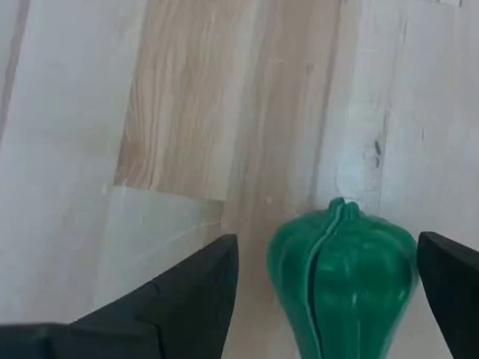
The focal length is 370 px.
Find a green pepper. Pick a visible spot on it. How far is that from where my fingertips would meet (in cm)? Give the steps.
Where the fingertips would meet: pixel (329, 246), depth ≈ 10.9 cm
Green pepper: pixel (343, 283), depth ≈ 10.8 cm
Ahead = object depth - fingertip depth = 10.8 - 10.9 = -0.1 cm
Right of the fingertips ≈ 0.4 cm
Down from the fingertips ≈ 1.1 cm
Distance = √(ahead² + right² + down²) = √((-0.1)² + 0.4² + 1.1²) = 1.2 cm
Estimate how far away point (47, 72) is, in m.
0.14
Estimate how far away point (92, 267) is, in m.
0.14
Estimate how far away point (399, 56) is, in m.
0.16
